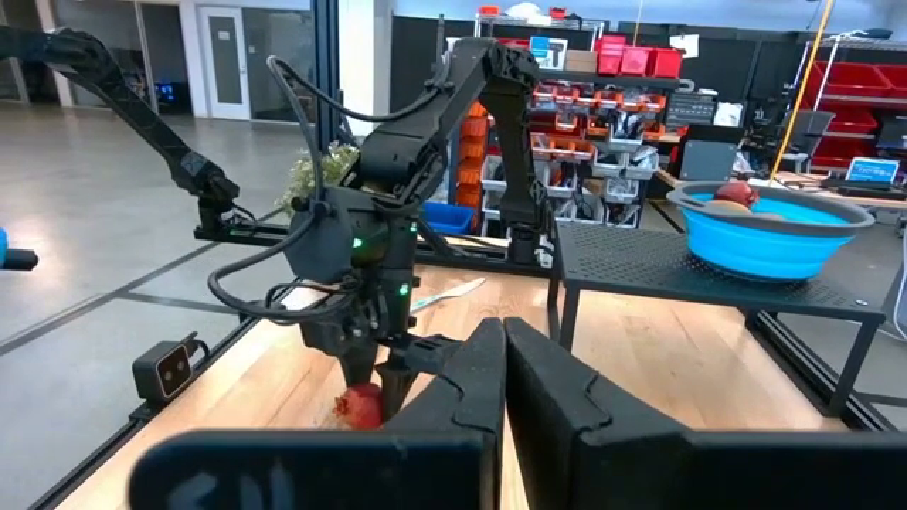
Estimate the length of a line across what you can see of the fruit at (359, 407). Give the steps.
Physical span ≈ 4.4 cm
Endpoints: (335, 407), (380, 407)
Span in the image = 380 - 335 = 45 px
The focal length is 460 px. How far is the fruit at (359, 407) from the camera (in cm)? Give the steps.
Distance = focal length * physical span / span in the image = 460 * 4.4 / 45 = 45.0 cm
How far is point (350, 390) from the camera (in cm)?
44.6
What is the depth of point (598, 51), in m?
2.132
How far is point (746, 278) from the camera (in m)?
0.513
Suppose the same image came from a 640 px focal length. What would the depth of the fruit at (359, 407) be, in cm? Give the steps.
Distance = focal length * physical span / span in the image = 640 * 4.4 / 45 = 62.6 cm
